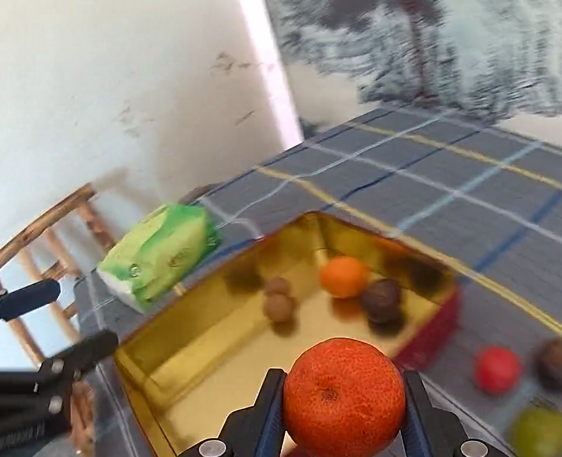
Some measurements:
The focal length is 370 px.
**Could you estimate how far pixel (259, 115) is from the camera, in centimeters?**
120.0

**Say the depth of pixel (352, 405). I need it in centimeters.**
8.9

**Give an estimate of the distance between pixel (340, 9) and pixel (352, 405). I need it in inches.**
36.7

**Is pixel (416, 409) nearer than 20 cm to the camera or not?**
yes

